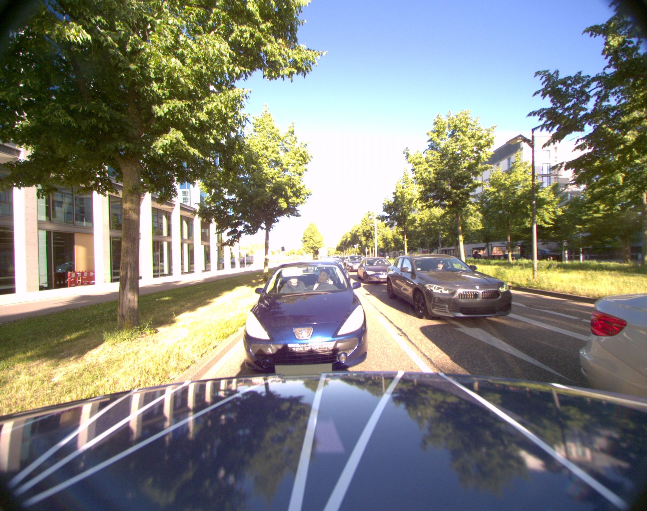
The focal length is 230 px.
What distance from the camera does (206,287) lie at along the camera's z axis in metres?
13.2

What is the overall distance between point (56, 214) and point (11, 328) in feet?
41.8

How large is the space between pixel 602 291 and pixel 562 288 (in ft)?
4.99

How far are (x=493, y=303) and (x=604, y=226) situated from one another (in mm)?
34128

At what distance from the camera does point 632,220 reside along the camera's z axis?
2145cm

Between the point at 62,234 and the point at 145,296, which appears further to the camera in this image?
the point at 62,234

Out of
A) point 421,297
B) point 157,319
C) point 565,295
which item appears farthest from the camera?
point 565,295

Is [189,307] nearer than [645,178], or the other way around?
[189,307]

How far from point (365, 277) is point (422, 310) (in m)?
6.96

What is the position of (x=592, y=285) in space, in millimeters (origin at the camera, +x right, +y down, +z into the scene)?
(9799, 1001, 8301)

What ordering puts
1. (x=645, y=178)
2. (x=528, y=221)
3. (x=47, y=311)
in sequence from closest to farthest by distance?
(x=47, y=311) → (x=645, y=178) → (x=528, y=221)

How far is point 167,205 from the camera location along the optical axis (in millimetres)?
7056

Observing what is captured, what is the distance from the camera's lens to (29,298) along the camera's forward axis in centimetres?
1004

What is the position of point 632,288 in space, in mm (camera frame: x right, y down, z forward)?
(9679, 967, 7154)

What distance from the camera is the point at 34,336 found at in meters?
5.12

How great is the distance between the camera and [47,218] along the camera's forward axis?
1469 centimetres

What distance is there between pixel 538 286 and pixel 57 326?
1519 cm

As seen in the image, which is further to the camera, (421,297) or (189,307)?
(189,307)

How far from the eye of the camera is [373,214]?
144 ft

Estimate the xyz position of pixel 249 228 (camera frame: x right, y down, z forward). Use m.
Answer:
(-4.72, -1.86, 14.21)

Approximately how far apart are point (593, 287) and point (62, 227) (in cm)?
2600

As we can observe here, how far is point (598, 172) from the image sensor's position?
275 inches

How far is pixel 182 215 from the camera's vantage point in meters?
25.5
